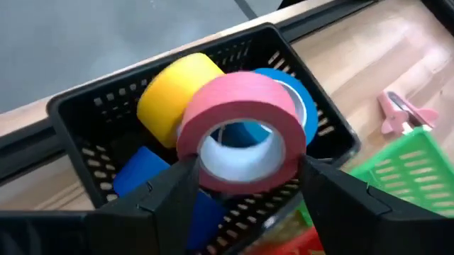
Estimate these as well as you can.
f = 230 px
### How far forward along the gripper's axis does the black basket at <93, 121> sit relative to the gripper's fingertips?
1.2 in

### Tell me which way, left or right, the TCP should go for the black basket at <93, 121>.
left

